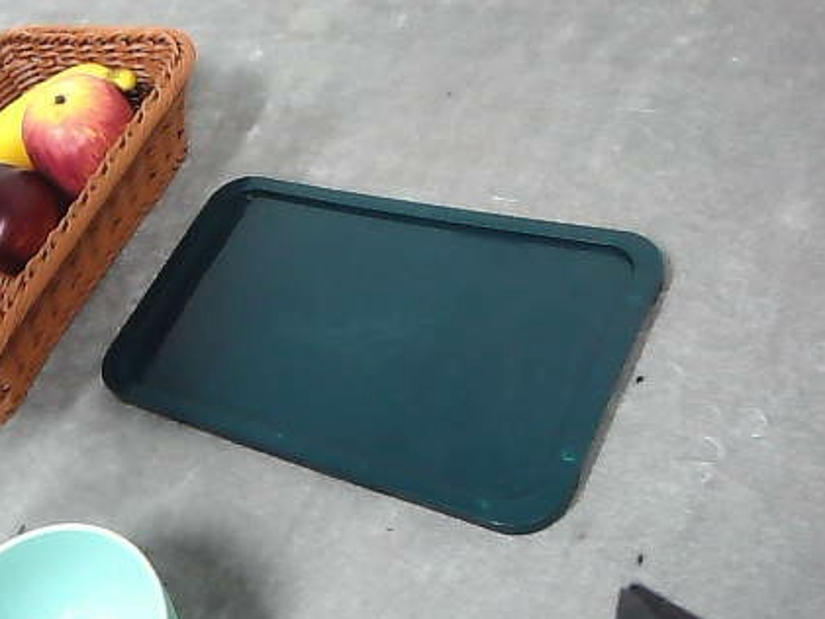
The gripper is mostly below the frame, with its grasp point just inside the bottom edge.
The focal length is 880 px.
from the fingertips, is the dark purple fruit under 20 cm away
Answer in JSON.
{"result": false}
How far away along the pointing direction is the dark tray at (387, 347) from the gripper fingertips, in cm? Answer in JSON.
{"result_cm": 32.1}
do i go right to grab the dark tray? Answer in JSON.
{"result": true}
